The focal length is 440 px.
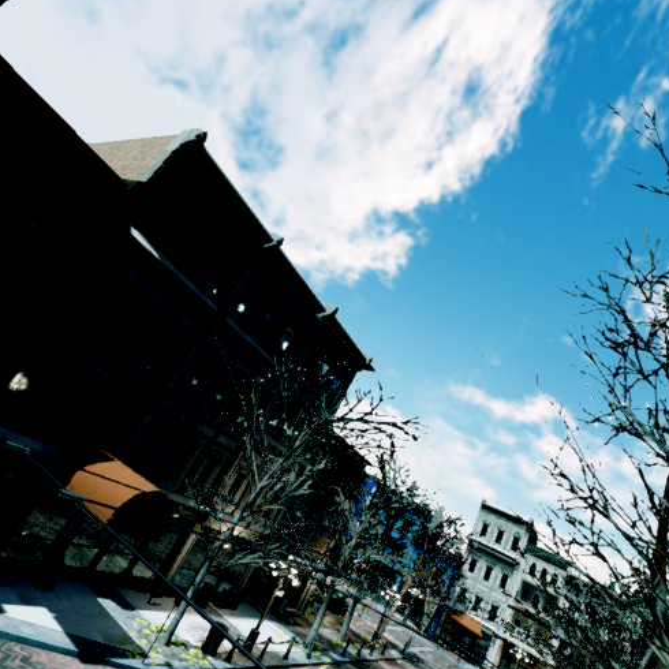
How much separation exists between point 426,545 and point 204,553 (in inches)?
682

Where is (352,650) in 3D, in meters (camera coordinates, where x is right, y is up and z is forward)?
(1.08, -17.74, 24.41)

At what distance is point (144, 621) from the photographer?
14808mm

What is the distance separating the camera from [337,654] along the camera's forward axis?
73.3 feet

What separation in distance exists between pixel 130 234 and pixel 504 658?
155ft

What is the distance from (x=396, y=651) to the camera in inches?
1164

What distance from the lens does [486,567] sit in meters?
44.3

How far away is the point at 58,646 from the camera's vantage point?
11239mm

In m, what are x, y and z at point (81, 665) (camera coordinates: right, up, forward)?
(-6.38, -8.37, 11.23)

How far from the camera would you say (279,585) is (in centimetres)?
1723

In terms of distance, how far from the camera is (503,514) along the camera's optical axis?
45.9 meters

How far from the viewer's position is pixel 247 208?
1685cm

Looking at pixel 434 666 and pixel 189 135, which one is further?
pixel 434 666

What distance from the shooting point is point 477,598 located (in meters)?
43.0

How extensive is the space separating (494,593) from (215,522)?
3593cm

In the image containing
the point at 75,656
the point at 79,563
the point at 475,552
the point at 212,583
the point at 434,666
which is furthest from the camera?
the point at 475,552

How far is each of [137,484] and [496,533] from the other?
4329cm

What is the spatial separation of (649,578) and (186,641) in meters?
18.2

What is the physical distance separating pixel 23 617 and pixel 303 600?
1865cm

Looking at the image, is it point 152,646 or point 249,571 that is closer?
point 152,646

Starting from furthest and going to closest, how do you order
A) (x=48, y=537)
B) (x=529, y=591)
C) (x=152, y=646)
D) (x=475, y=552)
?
(x=475, y=552)
(x=529, y=591)
(x=48, y=537)
(x=152, y=646)

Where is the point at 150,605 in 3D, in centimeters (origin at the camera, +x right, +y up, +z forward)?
(-681, -1011, 1648)

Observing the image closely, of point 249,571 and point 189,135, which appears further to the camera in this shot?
point 249,571
